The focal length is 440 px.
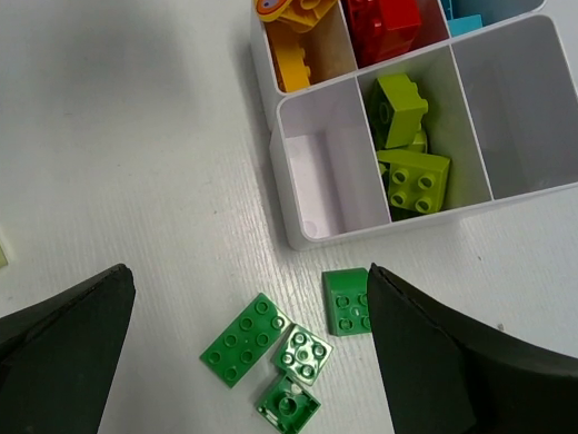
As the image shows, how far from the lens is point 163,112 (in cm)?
34.4

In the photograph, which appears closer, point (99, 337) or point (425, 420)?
point (425, 420)

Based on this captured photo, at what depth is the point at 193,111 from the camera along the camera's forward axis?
0.348 m

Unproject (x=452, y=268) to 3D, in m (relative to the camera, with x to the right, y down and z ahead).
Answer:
(0.129, 0.041, 0.348)

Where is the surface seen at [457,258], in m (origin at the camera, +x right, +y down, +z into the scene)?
(0.133, 0.033, 0.350)

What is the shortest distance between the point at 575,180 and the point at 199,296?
244 mm

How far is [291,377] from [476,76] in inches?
9.36

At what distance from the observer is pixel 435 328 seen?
93 millimetres

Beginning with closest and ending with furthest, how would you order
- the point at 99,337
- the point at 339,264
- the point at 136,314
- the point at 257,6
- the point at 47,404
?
the point at 47,404
the point at 99,337
the point at 257,6
the point at 136,314
the point at 339,264

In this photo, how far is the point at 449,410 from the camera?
0.278 feet

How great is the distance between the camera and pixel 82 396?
107mm

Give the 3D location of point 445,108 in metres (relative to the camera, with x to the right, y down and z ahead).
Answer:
(0.093, -0.065, 0.267)

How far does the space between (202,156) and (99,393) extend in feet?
0.800

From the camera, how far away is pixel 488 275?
1.148 feet

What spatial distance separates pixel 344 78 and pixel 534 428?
23.7cm

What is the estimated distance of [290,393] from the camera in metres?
0.296

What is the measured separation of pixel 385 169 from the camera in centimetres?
27.8

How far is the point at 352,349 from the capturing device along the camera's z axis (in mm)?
325

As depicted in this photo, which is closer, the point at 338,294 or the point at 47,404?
the point at 47,404

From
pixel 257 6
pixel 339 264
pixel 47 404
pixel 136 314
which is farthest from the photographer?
pixel 339 264

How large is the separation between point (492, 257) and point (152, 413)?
0.935 feet

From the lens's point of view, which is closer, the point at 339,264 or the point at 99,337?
the point at 99,337

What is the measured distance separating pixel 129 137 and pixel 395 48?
20.6 cm
